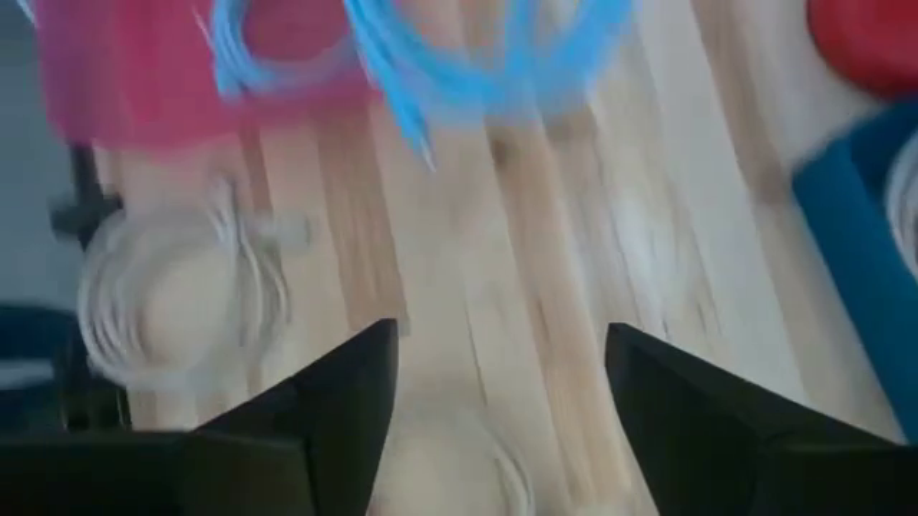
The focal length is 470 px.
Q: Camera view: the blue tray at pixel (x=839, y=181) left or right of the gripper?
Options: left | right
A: right
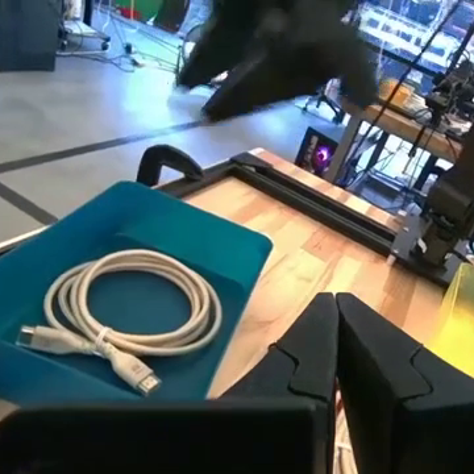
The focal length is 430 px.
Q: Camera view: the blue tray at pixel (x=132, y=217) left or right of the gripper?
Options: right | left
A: left
